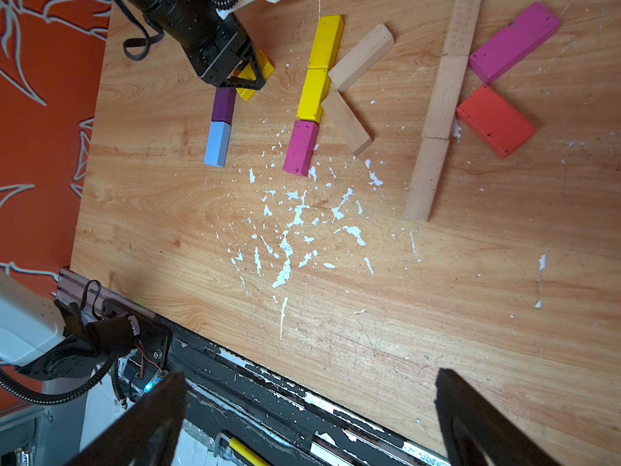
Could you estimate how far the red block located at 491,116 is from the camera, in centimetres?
24.1 centimetres
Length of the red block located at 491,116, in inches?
2.4 inches
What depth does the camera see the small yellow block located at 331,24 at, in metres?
0.325 metres
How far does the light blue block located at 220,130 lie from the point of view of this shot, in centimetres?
39.7 centimetres
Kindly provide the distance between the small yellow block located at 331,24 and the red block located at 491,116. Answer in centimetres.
21.3 centimetres
